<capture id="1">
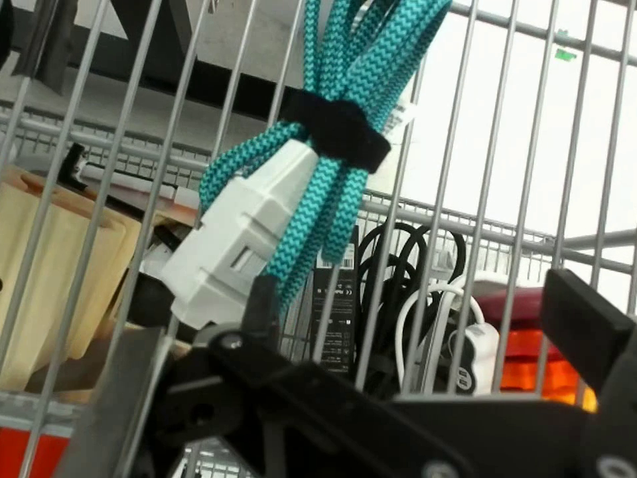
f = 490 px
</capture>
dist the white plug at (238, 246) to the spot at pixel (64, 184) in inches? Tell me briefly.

Close to 20.8 inches.

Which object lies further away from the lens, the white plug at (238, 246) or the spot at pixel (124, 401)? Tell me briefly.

The white plug at (238, 246) is deeper.

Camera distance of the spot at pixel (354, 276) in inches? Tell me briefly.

Its depth is about 27.7 inches.

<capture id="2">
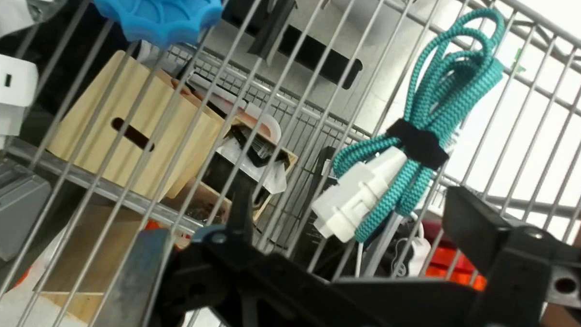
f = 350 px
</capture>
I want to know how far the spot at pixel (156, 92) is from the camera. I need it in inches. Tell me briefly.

Its depth is about 17.5 inches.

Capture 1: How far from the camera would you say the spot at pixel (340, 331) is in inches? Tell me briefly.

I'd estimate 27.1 inches.

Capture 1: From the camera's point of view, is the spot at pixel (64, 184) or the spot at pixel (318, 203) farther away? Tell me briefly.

The spot at pixel (64, 184) is the farther one.

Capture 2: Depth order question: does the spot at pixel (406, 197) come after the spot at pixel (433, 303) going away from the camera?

Yes

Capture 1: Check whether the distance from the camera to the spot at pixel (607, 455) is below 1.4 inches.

No

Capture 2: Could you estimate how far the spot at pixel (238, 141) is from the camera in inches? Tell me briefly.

Around 25.2 inches.

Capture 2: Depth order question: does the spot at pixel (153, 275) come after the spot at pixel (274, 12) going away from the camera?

No

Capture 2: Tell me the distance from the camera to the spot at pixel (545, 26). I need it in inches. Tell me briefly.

Somewhere near 11.4 inches.

